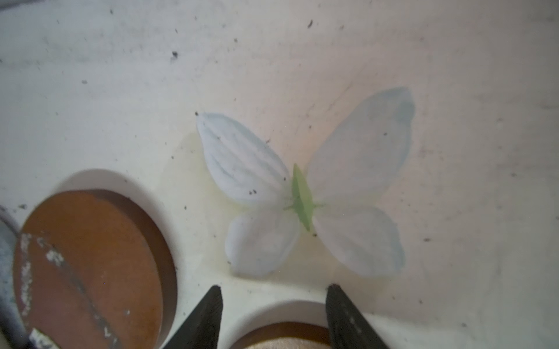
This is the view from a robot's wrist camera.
Compute the depth of the surface at (97,290) in camera coordinates. Give it in centimeters. Just the number.
11.5
Range to the surface at (89,72) (centimeters)? Just the number.
12.0
If I'm looking through this camera, how far away is the surface at (327,240) (centimeters)? Just the number.
9.6
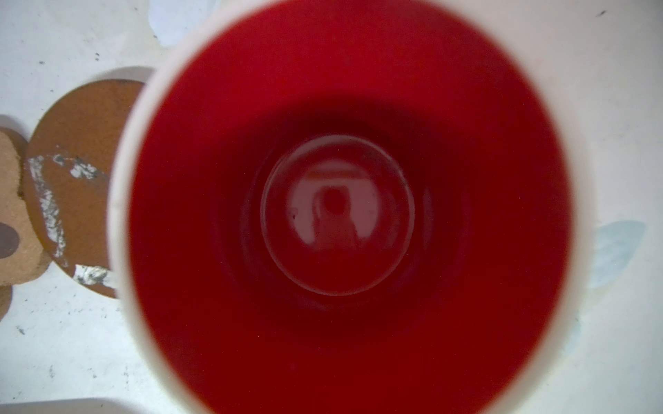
Compute the depth of the surface at (95,285) in camera coordinates. Give it in centimeters. Just the number.
12.7
Range to the surface at (599,325) (centimeters)? Just the number.
14.2
If I'm looking through this camera, how far away is the surface at (93,53) (centimeters)? Just the number.
12.4
